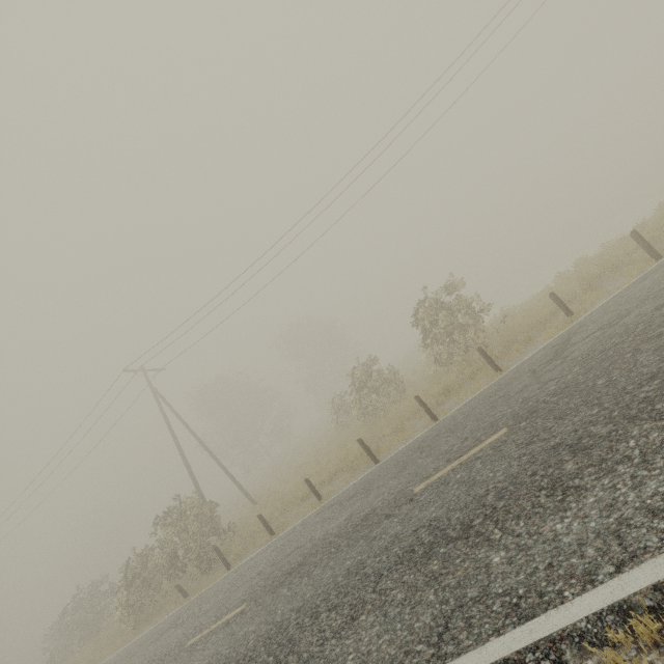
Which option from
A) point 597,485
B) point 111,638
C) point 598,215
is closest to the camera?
point 597,485

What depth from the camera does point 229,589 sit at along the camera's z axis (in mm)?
10039

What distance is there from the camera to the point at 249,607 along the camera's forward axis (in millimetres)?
7719

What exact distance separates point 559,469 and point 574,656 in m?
2.15

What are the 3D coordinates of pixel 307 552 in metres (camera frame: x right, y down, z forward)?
(-0.60, 5.39, 8.11)

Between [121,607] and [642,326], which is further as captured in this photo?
[121,607]

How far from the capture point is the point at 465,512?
5.04 metres

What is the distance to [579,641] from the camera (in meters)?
2.75

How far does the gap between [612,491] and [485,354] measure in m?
7.05

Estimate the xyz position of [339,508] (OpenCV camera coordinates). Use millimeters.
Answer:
(218, 4966, 9320)

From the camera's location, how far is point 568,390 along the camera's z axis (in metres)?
5.93

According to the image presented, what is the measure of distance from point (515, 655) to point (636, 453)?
2.50 m

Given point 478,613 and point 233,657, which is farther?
point 233,657

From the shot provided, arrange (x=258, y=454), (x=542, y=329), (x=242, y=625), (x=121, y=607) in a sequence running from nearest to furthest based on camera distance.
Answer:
(x=242, y=625)
(x=542, y=329)
(x=121, y=607)
(x=258, y=454)

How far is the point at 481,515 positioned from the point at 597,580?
1811 mm

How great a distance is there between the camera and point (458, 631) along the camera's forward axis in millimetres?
3504

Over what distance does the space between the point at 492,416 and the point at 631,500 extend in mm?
3988

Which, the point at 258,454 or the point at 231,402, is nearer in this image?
the point at 258,454

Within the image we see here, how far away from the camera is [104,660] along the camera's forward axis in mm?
15289

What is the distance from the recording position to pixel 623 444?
13.2 ft

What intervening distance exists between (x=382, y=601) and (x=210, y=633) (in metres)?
6.11
